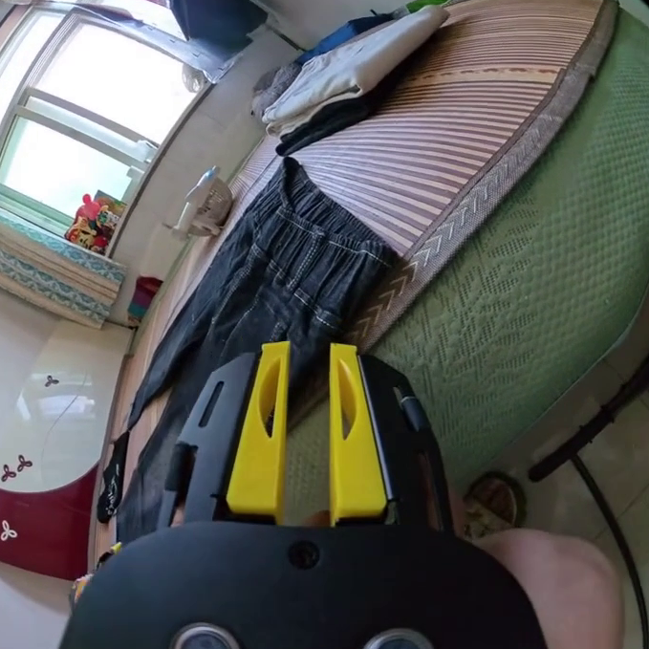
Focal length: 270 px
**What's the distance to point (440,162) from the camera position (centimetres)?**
21.5 centimetres

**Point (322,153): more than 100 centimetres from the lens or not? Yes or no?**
No

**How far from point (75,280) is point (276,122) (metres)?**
1.939 metres

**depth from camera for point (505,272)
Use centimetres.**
16.3 centimetres

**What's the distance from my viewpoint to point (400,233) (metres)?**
0.218 metres

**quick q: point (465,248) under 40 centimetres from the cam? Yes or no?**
Yes

